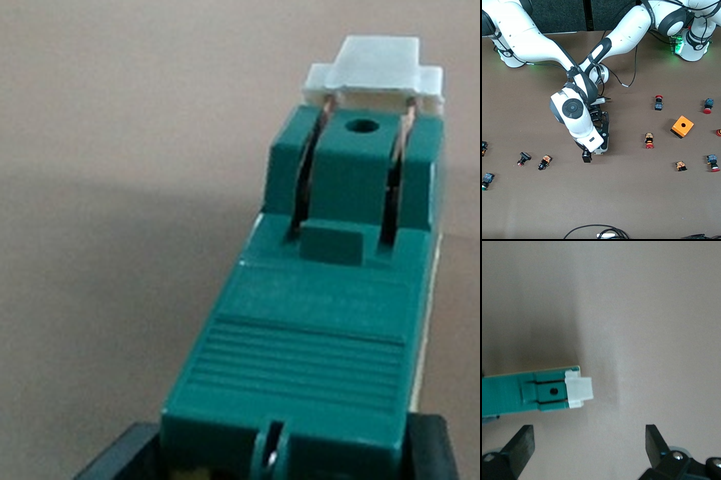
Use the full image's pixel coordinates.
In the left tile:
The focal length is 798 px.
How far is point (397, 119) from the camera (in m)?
0.206
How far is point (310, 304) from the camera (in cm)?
16.5
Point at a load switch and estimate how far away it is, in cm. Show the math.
Position in the image: (319, 310)
Endpoints: (225, 279), (429, 305)
Apparent size = √((429 - 225)² + (305 - 279)²) = 206 px
Physical size ≈ 4.4 cm
Depth = focal length × physical size / apparent size = 798 × 4.4 / 206 = 17.0 cm
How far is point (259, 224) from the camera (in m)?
0.190
